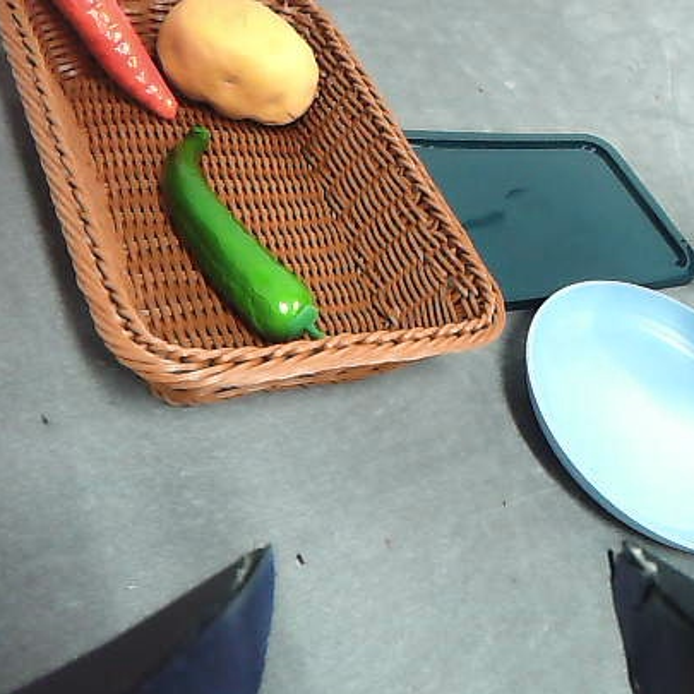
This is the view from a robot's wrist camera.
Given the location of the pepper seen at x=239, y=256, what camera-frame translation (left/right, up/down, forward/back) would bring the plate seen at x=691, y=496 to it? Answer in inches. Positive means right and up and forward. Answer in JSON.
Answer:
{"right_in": -9.7, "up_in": 4.9, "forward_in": -3.6}
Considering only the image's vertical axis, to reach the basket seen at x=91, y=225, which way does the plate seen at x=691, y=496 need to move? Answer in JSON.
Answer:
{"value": "up"}
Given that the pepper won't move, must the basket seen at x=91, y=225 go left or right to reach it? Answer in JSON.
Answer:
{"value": "right"}
